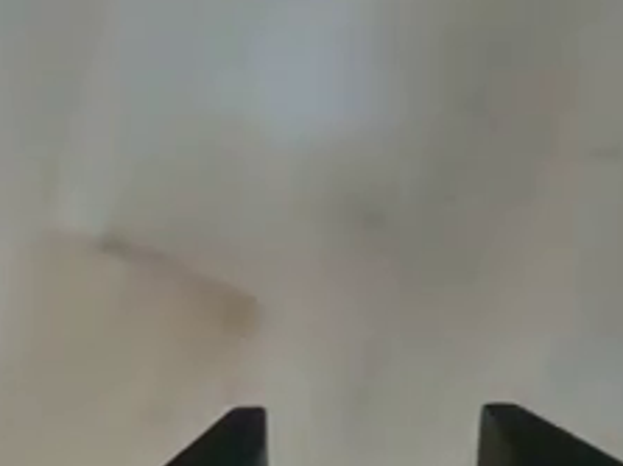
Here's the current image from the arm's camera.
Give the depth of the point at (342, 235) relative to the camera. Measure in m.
About 0.159 m
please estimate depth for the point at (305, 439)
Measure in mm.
About 166 mm
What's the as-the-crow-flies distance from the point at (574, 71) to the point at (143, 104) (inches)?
About 2.9 in
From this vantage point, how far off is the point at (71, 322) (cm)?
About 16.7 cm
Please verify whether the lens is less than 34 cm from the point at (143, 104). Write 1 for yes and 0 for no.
1
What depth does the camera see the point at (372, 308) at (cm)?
About 16.1 cm
